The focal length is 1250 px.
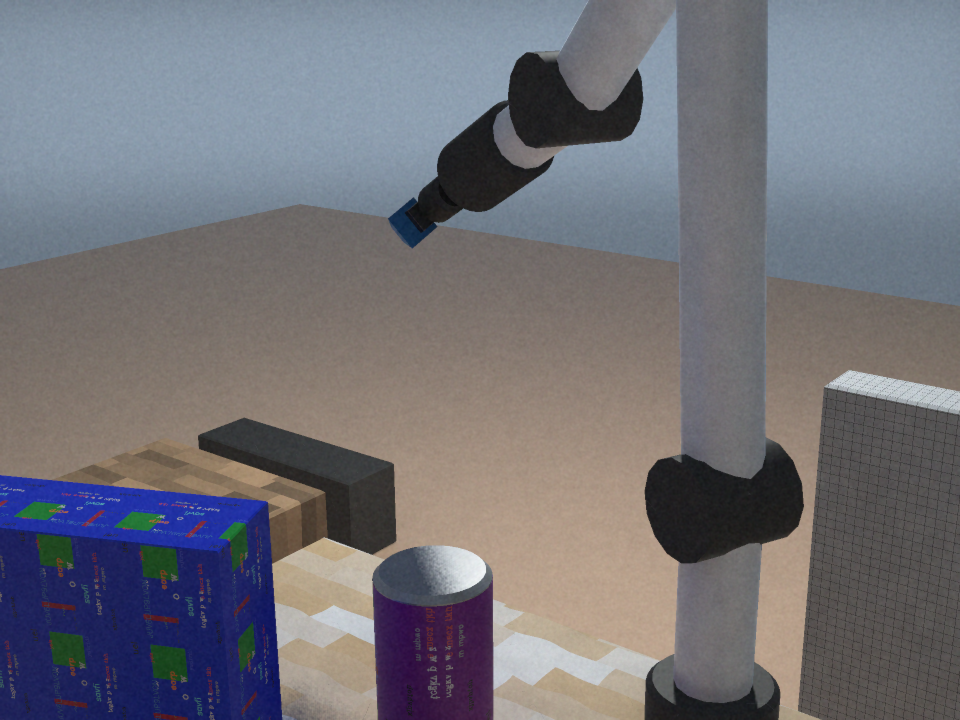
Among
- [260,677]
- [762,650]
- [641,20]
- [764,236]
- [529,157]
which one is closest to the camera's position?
[260,677]

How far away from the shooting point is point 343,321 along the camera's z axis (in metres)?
4.654

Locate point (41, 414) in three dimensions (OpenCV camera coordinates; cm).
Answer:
(-130.6, 16.2, 373.6)

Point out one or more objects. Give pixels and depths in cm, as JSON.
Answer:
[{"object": "can", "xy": [433, 635], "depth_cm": 74.2}]

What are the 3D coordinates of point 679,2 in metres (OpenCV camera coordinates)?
(0.107, -0.192, 0.675)

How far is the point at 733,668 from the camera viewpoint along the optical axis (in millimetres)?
757

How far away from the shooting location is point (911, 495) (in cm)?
173.6

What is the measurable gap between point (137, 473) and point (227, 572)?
1493 mm

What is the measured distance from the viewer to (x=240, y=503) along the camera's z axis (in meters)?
0.641

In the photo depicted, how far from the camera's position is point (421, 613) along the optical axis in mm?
738

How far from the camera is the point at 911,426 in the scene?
1.711 meters

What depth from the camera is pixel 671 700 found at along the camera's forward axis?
765mm

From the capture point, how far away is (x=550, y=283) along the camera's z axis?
5163mm

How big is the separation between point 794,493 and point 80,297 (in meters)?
4.648

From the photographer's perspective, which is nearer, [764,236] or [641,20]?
[764,236]

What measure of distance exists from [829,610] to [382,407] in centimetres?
208.6

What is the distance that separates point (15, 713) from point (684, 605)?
381 mm
